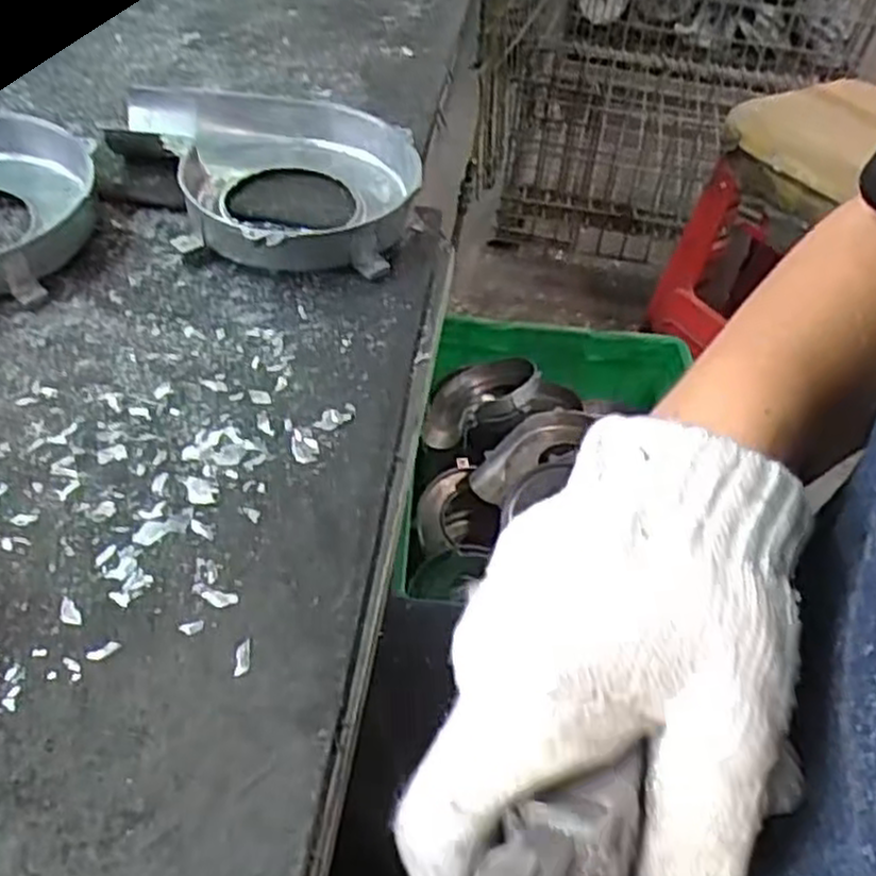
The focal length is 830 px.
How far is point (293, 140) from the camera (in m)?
0.488
